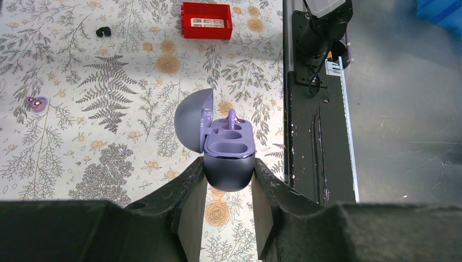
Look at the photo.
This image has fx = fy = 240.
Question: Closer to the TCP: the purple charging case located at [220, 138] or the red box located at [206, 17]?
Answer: the purple charging case

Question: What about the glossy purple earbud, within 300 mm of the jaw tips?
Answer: nope

